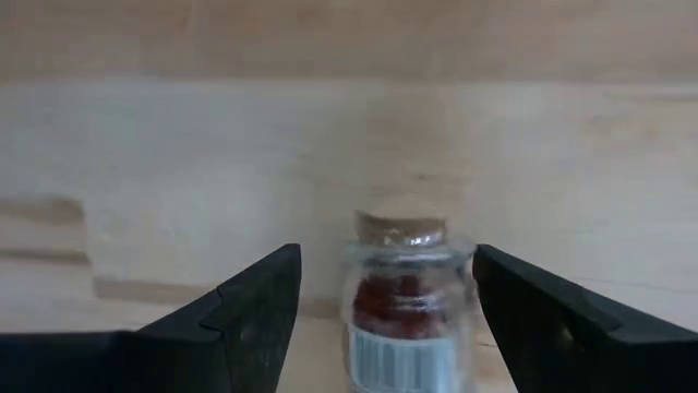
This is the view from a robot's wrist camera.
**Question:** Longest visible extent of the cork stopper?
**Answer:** Roughly 3.3 centimeters.

